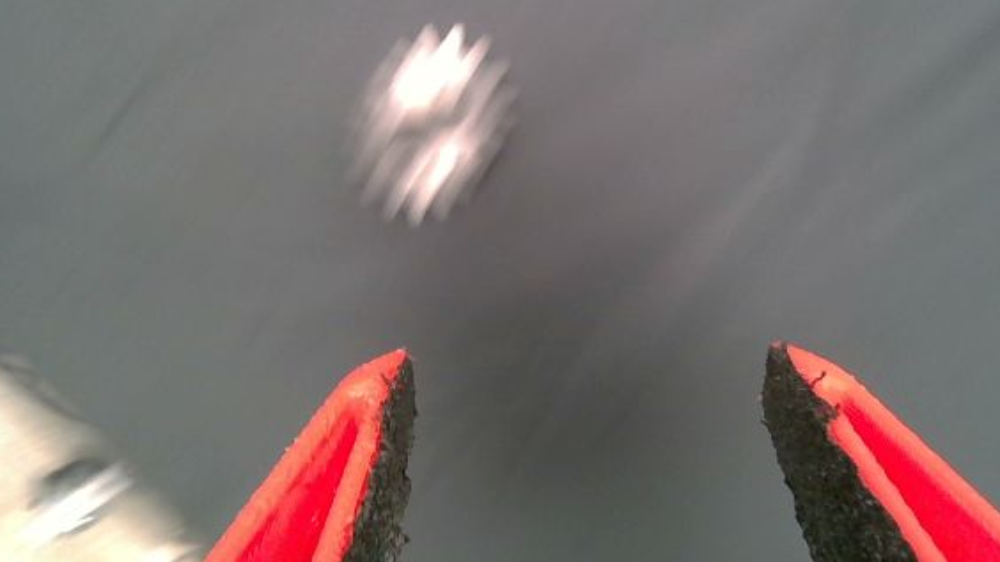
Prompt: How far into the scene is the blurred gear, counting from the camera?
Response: About 21.5 cm

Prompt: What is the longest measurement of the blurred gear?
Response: About 6.3 cm

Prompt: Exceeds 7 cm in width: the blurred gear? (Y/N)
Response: N

